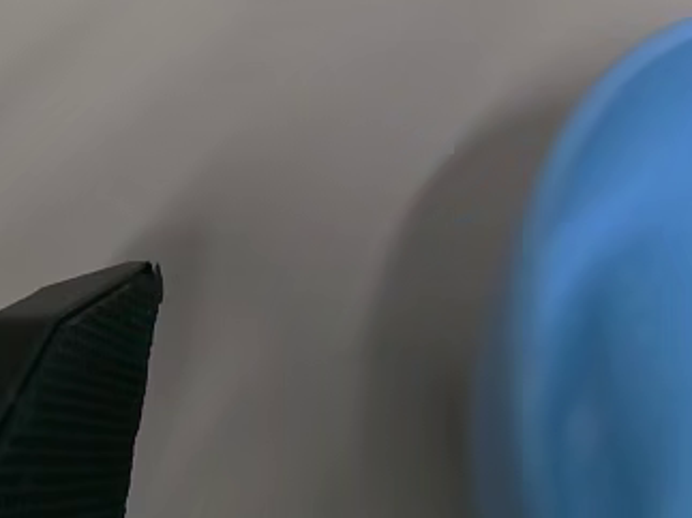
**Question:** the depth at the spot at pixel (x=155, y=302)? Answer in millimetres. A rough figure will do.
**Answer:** 102 mm

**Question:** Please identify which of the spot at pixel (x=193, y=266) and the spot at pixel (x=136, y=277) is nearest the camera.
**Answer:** the spot at pixel (x=136, y=277)

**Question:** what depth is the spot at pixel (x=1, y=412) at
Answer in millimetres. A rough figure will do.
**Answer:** 67 mm

